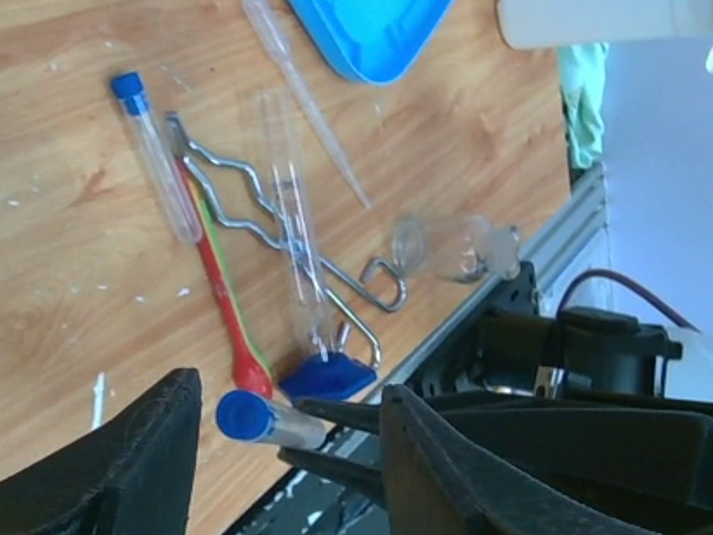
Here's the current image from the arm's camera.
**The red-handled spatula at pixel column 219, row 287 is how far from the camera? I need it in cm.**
34.7 cm

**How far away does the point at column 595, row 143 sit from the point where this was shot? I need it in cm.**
76.9 cm

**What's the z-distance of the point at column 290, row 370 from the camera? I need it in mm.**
401 mm

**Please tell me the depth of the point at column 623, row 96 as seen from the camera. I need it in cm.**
74.6 cm

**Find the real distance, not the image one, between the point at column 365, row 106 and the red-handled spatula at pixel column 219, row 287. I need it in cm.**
16.4 cm

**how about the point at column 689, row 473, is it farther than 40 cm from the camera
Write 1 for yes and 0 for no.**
0

